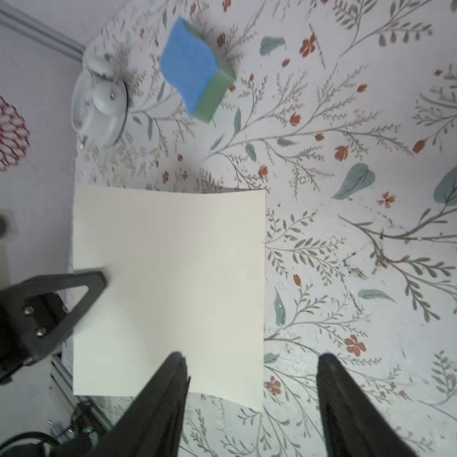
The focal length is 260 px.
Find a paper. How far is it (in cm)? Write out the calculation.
Position in the image: (177, 251)
Opposite edges: (100, 297), (264, 300)
Size in the image = sqrt((264 - 100)**2 + (300 - 297)**2) = 164 px
Actual size ~ 16.0 cm
Distance = focal length * actual size / size in the image = 260 * 16.0 / 164 = 25.4 cm
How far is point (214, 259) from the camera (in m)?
0.275
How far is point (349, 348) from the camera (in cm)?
19.2
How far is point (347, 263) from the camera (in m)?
0.196
